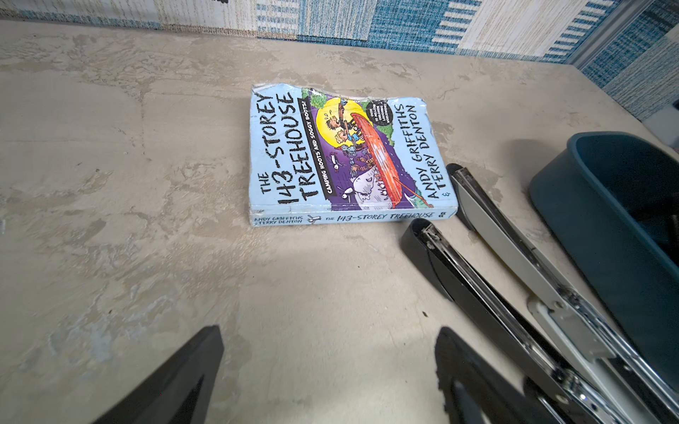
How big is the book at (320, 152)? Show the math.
True size ≈ 19.3 cm
Endpoints: (250, 155), (438, 149)
Size in the image = sqrt((438 - 250)^2 + (155 - 149)^2) = 188 px
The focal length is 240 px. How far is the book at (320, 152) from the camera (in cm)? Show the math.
Depth = focal length * true size / size in the image = 240 * 19.3 / 188 = 24.6 cm
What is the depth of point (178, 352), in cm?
7.7
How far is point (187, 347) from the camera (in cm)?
8.0
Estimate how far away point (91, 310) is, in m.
0.154
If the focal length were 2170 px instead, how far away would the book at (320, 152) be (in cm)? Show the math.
Depth = focal length * true size / size in the image = 2170 * 19.3 / 188 = 222.8 cm
